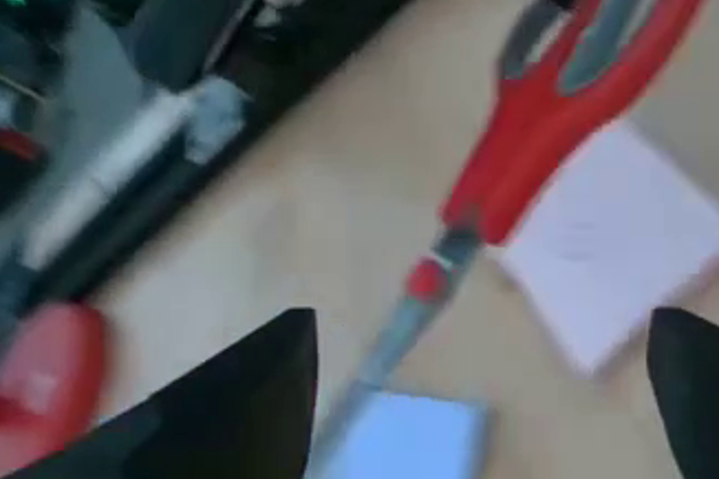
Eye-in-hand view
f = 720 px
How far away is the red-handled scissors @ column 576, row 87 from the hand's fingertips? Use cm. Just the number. 7.0
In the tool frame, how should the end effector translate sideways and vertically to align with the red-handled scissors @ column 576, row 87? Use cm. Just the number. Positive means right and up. 2.3, 2.9
